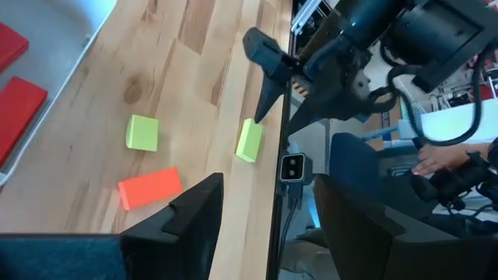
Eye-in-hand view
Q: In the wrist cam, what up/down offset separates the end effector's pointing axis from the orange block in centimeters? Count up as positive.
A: -7.9
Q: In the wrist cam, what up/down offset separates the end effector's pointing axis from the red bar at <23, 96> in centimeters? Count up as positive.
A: 2.0
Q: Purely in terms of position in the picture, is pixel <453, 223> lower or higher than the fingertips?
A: lower
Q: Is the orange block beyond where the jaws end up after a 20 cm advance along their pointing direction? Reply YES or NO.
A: NO
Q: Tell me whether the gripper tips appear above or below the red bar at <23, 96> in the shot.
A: below
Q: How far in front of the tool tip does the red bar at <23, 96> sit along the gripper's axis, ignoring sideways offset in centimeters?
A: 11.0
